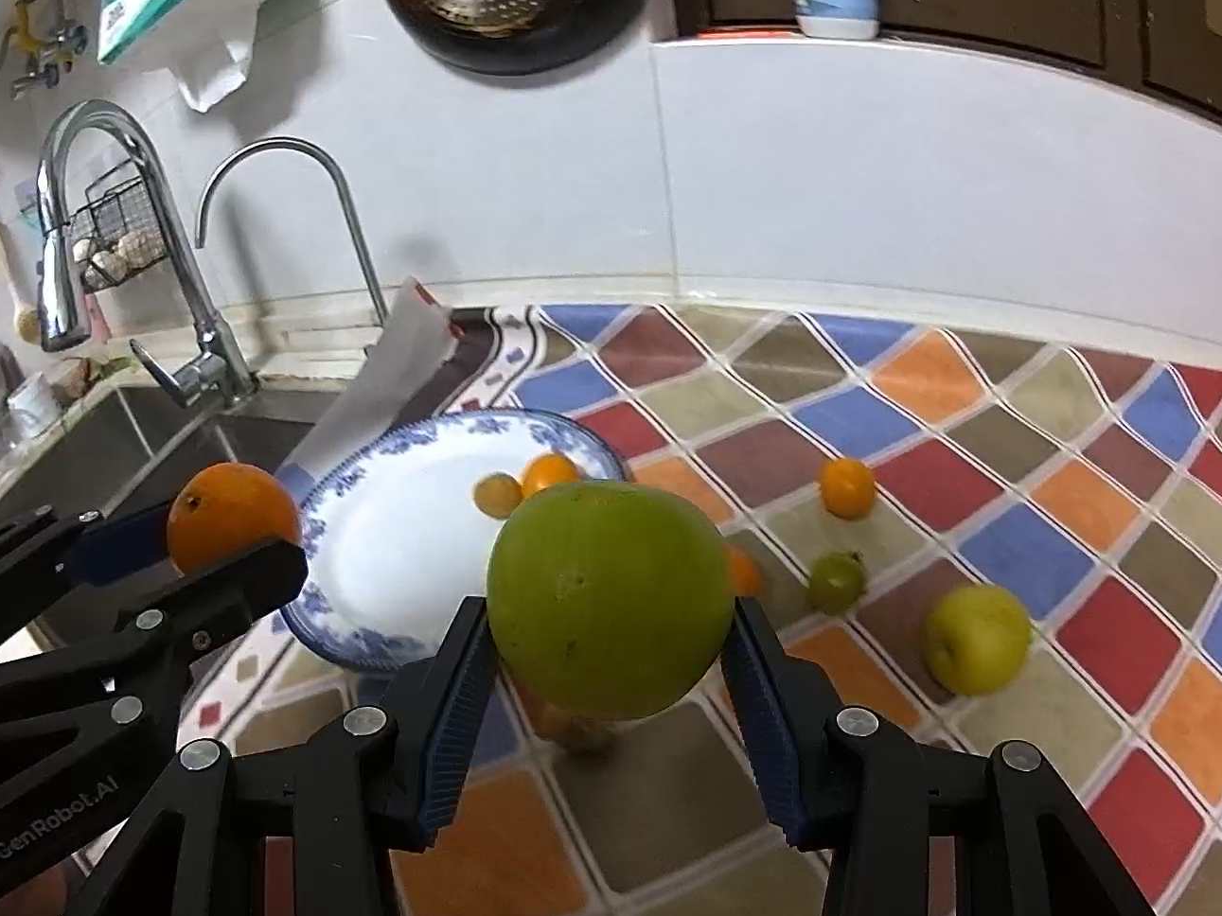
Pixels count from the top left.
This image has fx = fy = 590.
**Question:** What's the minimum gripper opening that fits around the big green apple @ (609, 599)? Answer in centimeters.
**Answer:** 4.7 centimeters.

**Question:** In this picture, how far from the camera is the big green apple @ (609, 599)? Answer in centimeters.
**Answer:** 9.9 centimeters.

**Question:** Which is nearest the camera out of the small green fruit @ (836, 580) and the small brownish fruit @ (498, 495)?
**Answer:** The small green fruit.

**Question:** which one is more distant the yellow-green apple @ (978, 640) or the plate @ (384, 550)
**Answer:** The plate.

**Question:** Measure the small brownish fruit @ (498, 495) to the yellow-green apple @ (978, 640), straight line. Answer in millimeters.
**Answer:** 254 millimeters.

